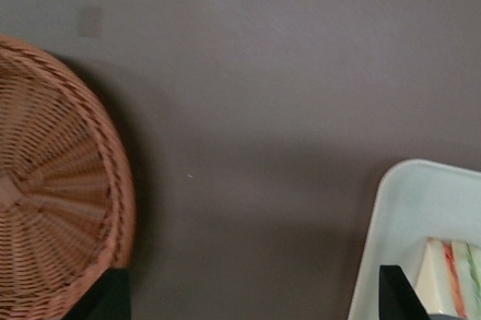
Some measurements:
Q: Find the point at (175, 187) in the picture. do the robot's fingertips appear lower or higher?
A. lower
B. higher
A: A
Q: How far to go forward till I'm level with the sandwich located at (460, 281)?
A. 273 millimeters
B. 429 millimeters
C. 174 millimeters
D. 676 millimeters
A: C
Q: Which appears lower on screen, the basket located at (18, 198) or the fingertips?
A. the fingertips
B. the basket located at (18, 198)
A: A
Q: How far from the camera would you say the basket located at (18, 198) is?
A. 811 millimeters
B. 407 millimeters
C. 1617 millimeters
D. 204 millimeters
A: B
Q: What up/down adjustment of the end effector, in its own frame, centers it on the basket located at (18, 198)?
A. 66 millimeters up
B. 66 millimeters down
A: B
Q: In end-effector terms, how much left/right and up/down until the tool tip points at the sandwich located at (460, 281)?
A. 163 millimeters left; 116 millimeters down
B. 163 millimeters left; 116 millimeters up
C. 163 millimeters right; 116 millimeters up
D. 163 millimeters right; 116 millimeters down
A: D
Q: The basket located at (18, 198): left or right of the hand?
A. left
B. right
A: A
